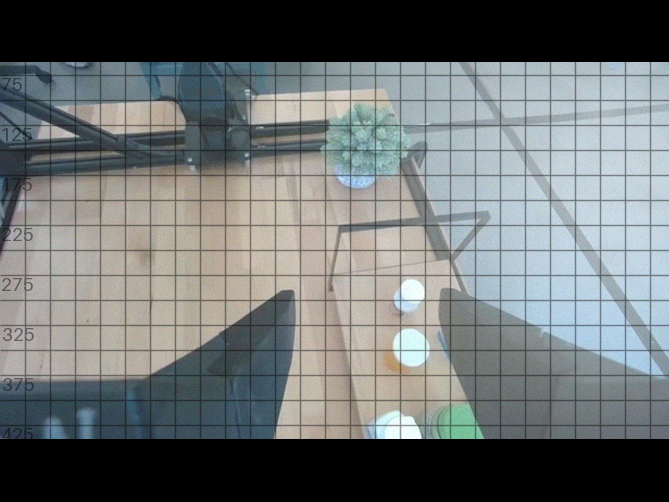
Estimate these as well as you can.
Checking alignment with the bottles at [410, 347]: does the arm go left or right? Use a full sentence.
The lateral correction needed for the bottles at [410, 347] is to the right.

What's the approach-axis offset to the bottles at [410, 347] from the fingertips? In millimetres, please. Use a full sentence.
Along the tool axis, the bottles at [410, 347] sit beyond the tool tip by 252 millimetres.

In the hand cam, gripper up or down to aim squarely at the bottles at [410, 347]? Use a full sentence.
For pointing at the bottles at [410, 347], the required shift in the wrist image is down.

